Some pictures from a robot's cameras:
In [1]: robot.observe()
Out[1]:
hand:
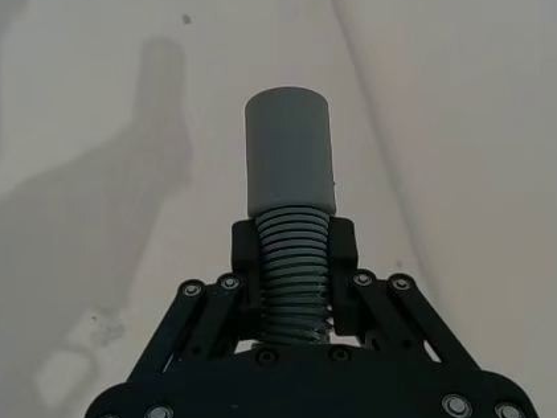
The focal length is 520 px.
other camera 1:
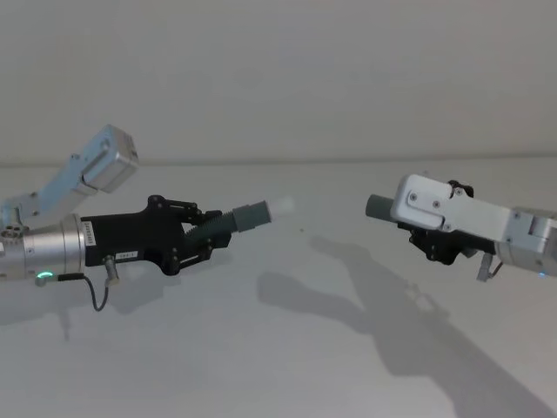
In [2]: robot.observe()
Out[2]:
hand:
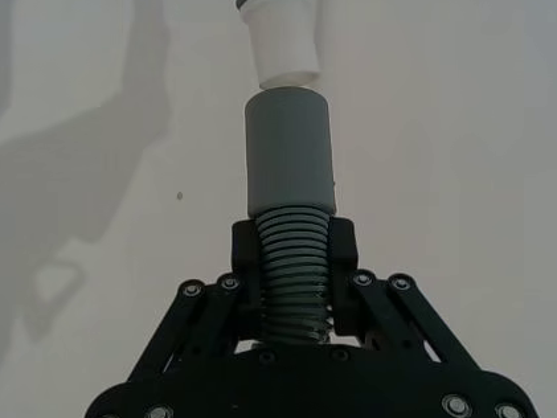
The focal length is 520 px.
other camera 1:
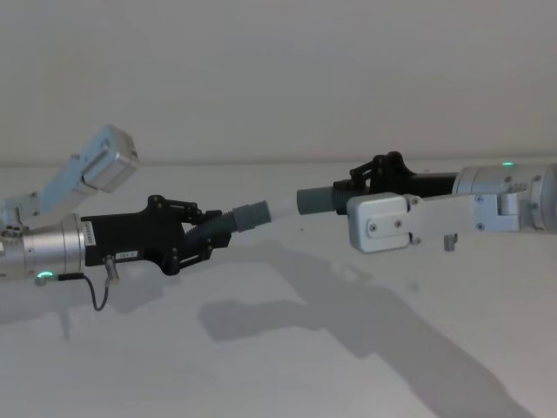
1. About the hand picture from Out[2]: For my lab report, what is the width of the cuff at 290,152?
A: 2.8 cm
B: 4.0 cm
A
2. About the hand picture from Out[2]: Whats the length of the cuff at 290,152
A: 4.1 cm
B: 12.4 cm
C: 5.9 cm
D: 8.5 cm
A
